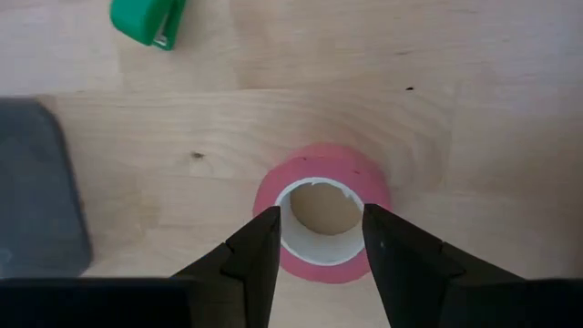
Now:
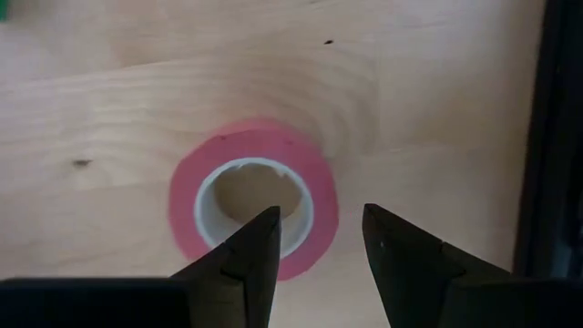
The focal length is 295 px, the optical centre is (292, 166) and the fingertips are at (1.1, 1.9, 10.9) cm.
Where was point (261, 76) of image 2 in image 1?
[345, 110]
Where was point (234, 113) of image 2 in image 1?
[318, 137]
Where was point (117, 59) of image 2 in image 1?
[237, 83]
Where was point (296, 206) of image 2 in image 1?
[354, 225]
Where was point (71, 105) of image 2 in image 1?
[200, 112]
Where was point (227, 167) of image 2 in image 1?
[304, 182]
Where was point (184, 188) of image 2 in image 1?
[267, 193]
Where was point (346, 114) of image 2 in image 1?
[418, 152]
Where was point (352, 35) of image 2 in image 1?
[431, 84]
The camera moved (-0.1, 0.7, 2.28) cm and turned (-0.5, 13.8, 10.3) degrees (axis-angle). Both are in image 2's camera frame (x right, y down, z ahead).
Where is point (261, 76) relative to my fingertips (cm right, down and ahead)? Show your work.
Match in image 1: (345, 110)
Lens distortion: small
Without the rotation = (345, 110) rotated by (0.5, -13.8, -10.3) degrees = (263, 106)
Disparity in y = 106 − 76 = 30 px
Pixels from centre = 106 − 166 = -60 px
Depth = (focal length × move down − pixels from centre × move ahead) ÷ disparity = (295 × 0.7 − (-60) × 2.28) ÷ 30 = (206.5 − (-136.8)) ÷ 30 = 343.3 ÷ 30 = 11.4 cm
Right of the camera = (x − centre x) × depth ÷ focal length = (261 − 292) × 11.4 ÷ 295 = -1.2 cm
Down from the camera = (y − centre y) × depth ÷ focal length = (76 − 166) × 11.4 ÷ 295 = -3.5 cm
Offset = (right, down, depth) − fingertips = (-1.2, -3.5, 11.4) − (1.1, 1.9, 10.9) = (-2.3, -5.4, 0.5) cm
Between the fingers? no
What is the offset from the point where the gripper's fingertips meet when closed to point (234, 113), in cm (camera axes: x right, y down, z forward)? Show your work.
Match in image 1: (318, 137)
Lens distortion: small
Without the rotation = (318, 137) rotated by (0.5, -13.8, -10.3) degrees = (241, 136)
Disparity in y = 136 − 113 = 23 px
Pixels from centre = 136 − 166 = -30 px
Depth = (focal length × move down − pixels from centre × move ahead) ÷ disparity = (295 × 0.7 − (-30) × 2.28) ÷ 23 = (206.5 − (-68.4)) ÷ 23 = 274.9 ÷ 23 = 12.0 cm
Right of the camera = (x − centre x) × depth ÷ focal length = (234 − 292) × 12.0 ÷ 295 = -2.4 cm
Down from the camera = (y − centre y) × depth ÷ focal length = (113 − 166) × 12.0 ÷ 295 = -2.2 cm
Offset = (right, down, depth) − fingertips = (-2.4, -2.2, 12.0) − (1.1, 1.9, 10.9) = (-3.5, -4.1, 1.1) cm
Between the fingers? no
